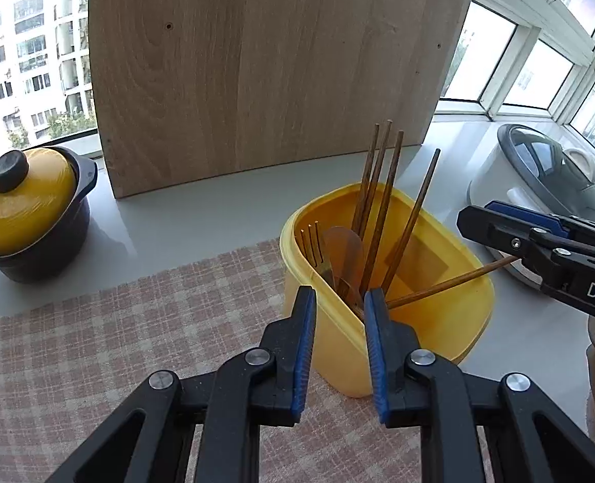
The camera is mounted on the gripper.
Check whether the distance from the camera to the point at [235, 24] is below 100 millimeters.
No.
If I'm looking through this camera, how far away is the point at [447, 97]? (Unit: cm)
71.8 centimeters.
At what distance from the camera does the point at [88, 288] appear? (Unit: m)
0.288 meters.
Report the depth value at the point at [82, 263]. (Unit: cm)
30.3 centimeters.
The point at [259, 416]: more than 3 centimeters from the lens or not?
Yes.
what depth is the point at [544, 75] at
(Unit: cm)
83.1 centimeters.
